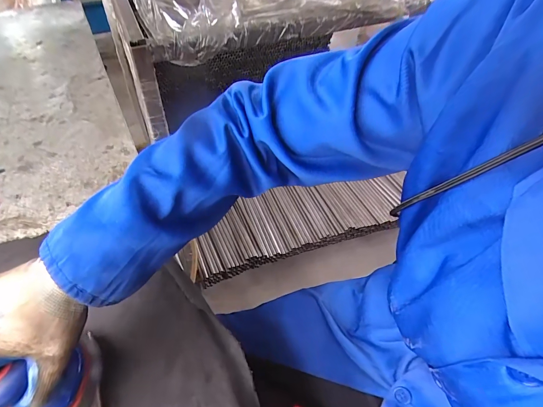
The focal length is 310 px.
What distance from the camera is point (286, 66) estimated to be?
30.0 centimetres

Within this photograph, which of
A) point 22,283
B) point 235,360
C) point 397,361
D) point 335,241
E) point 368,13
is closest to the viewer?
point 22,283

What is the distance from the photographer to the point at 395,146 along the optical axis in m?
0.287

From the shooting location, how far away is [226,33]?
0.487m

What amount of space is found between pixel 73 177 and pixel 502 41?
57.8 cm

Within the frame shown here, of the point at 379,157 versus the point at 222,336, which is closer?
the point at 379,157

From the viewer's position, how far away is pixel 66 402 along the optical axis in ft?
0.970

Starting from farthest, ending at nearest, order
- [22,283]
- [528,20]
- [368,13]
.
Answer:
[368,13]
[22,283]
[528,20]

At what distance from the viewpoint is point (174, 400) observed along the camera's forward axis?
0.315 metres

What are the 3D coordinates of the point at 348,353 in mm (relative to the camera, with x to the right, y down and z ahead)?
(108, 217, 469)

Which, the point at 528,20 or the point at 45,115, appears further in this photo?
the point at 45,115

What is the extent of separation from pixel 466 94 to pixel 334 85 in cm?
9.9

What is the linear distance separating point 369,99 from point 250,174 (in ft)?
0.443

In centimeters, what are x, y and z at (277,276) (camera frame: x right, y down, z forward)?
(1.6, 27.8, 120.4)

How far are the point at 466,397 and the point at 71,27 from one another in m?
1.255

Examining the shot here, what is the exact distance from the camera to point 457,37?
217mm

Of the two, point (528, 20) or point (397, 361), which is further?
point (397, 361)

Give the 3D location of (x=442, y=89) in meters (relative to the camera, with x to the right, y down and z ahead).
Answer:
(0.116, -0.078, 0.231)

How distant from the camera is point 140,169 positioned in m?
0.278

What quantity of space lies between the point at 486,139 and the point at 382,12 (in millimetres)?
476

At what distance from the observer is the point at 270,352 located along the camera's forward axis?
52.1cm

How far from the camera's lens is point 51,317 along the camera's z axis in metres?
0.244

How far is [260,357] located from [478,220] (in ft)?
1.320
